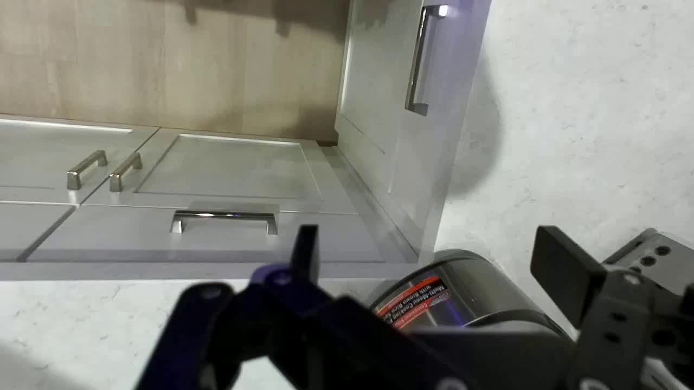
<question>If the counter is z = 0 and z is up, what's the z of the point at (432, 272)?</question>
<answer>It's 5.1 cm up.</answer>
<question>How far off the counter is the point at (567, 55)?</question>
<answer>It's 0.0 cm up.</answer>
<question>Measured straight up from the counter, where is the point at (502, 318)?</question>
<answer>Its height is 14.2 cm.</answer>
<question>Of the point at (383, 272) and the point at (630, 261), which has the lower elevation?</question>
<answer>It's the point at (383, 272).</answer>
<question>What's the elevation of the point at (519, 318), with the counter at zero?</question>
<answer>Its height is 14.5 cm.</answer>
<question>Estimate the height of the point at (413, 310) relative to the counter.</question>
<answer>Its height is 8.5 cm.</answer>
